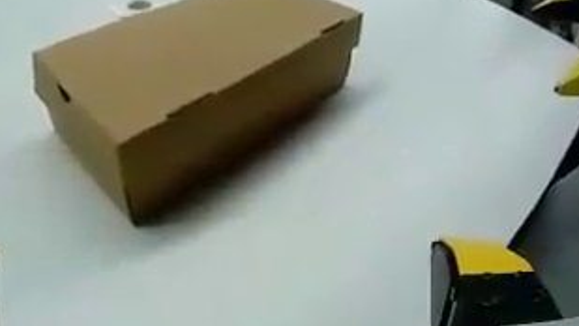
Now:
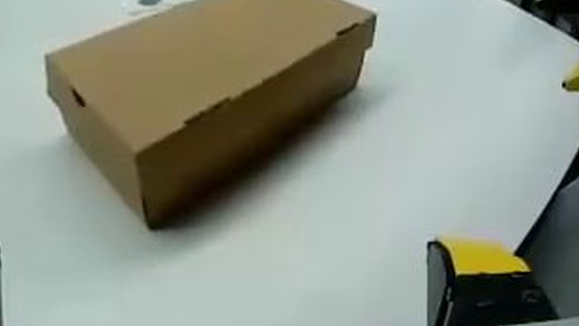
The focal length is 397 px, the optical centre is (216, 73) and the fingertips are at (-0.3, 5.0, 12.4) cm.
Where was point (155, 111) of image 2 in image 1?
[138, 104]
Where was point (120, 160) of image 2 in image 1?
[104, 154]
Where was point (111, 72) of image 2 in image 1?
[97, 68]
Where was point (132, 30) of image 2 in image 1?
[118, 28]
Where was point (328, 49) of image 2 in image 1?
[314, 47]
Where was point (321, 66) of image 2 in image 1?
[306, 64]
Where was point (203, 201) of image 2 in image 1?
[188, 196]
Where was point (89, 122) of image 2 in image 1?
[74, 118]
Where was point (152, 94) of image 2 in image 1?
[136, 88]
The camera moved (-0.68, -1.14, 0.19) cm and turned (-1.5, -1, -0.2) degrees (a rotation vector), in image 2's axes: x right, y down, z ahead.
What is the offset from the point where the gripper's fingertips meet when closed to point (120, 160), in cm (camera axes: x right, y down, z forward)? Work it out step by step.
Same point in image 1: (104, 154)
Lens distortion: small
Corrected for the turn = (104, 154) rotated by (1.5, 1, 0.2) degrees = (112, 142)
Parallax in y = 142 − 160 = -18 px
Pixels from centre = 142 − 73 = 69 px
Depth = (focal length × move down − pixels from centre × move ahead) ÷ parallax = (397 × (-1.14) − 69 × 0.19) ÷ (-18) = (-452.58 − 13.11) ÷ (-18) = -465.69 ÷ (-18) = 25.9 cm
Right of the camera ≈ -6.5 cm
Down from the camera ≈ 5.9 cm
From the fingertips = (right, down, depth) − fingertips = (-6.5, 5.9, 25.9) − (-0.3, 5.0, 12.4) = (-6.2, 0.9, 13.5) cm
Would the fingertips close on that exact spot? no
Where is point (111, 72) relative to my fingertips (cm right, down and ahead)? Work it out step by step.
Same point in image 1: (97, 68)
Lens distortion: small
Corrected for the turn = (97, 68) rotated by (1.5, 1, 0.2) degrees = (104, 57)
Parallax in y = 57 − 72 = -15 px
Pixels from centre = 57 − 73 = -16 px
Depth = (focal length × move down − pixels from centre × move ahead) ÷ parallax = (397 × (-1.14) − (-16) × 0.19) ÷ (-15) = (-452.58 − (-3.04)) ÷ (-15) = -449.54 ÷ (-15) = 30.0 cm
Right of the camera ≈ -8.1 cm
Down from the camera ≈ -0.1 cm
From the fingertips = (right, down, depth) − fingertips = (-8.1, -0.1, 30.0) − (-0.3, 5.0, 12.4) = (-7.8, -5.1, 17.6) cm
Would the fingertips close on that exact spot? no
